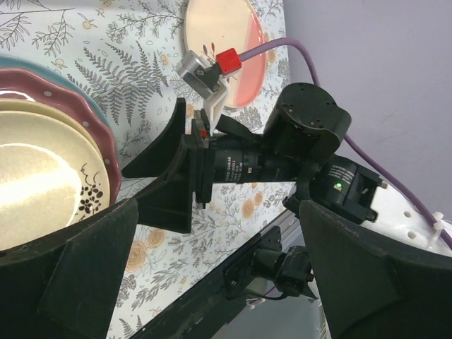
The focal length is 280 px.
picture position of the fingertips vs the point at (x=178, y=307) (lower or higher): Higher.
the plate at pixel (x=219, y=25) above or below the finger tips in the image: Above.
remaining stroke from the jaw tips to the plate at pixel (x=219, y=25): 40.7cm.
